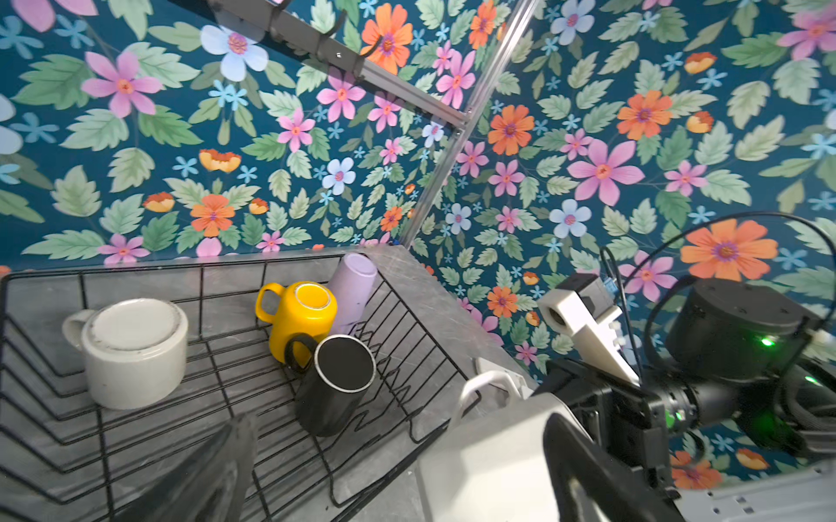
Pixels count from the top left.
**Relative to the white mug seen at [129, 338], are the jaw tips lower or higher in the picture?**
lower

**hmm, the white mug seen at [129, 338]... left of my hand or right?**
left

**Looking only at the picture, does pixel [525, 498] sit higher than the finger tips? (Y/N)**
N

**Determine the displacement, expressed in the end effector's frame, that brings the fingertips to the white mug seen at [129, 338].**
left: 267 millimeters, then down: 103 millimeters, then forward: 170 millimeters

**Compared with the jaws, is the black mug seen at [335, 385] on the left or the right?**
left

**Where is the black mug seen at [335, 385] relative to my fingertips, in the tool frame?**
left: 72 millimeters, then down: 177 millimeters, then forward: 180 millimeters

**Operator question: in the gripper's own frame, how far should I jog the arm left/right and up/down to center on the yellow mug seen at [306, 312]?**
left: 124 millimeters, then down: 143 millimeters

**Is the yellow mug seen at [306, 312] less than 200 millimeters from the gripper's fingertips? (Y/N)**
N

